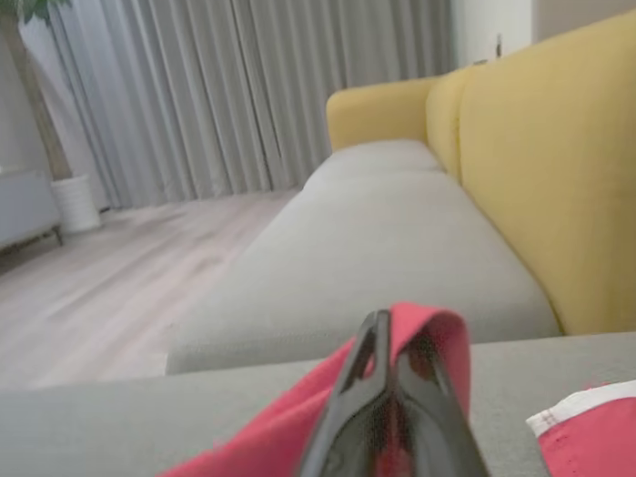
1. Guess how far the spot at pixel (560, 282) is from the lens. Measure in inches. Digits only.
22.5
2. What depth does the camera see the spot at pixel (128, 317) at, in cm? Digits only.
168.2
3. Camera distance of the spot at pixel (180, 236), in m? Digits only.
2.789
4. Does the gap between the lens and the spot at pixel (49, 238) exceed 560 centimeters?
Nope.
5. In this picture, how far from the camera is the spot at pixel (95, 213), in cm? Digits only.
338.9
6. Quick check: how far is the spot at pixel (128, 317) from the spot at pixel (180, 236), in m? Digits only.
1.151
